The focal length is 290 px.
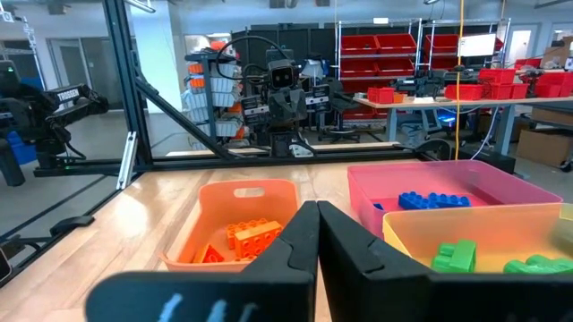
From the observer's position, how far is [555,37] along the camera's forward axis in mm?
4350

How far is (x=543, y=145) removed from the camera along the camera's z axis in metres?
3.009

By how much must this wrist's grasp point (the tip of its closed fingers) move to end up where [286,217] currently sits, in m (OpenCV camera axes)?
(-0.013, 0.065, 0.332)

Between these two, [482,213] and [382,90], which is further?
[382,90]

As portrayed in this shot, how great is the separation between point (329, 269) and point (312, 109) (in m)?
0.581

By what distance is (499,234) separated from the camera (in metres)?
0.369

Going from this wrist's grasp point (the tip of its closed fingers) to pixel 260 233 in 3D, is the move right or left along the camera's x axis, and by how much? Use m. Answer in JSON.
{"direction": "left", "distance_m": 0.047}

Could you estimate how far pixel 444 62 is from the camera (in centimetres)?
429.6

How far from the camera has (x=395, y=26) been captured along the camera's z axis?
4333 millimetres

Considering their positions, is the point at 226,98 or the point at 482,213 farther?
the point at 226,98

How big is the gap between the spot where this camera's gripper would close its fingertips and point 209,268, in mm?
191

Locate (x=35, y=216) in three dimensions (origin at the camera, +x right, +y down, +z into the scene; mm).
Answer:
(-1857, 399, 2109)

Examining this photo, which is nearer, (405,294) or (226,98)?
(405,294)

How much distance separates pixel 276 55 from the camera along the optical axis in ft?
2.030

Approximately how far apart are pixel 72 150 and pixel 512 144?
4.125m

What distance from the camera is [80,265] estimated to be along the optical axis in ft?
1.271

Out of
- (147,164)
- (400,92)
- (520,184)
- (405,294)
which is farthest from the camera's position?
(400,92)

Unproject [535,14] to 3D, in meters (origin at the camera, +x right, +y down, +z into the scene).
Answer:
(3.728, -2.225, 4.316)

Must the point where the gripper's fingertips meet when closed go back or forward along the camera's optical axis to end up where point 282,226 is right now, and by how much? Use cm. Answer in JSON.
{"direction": "forward", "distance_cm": 29.4}

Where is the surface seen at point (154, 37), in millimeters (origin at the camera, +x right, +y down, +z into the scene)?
(-1931, -1822, 4169)

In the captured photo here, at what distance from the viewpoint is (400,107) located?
2.384m

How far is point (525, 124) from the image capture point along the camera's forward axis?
3364 mm

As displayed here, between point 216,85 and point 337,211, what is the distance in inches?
109.46

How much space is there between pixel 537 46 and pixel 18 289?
6.102 meters

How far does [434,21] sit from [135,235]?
200.34 inches

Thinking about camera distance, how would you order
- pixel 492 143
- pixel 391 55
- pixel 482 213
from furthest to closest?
1. pixel 391 55
2. pixel 492 143
3. pixel 482 213

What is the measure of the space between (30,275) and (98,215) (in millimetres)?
162
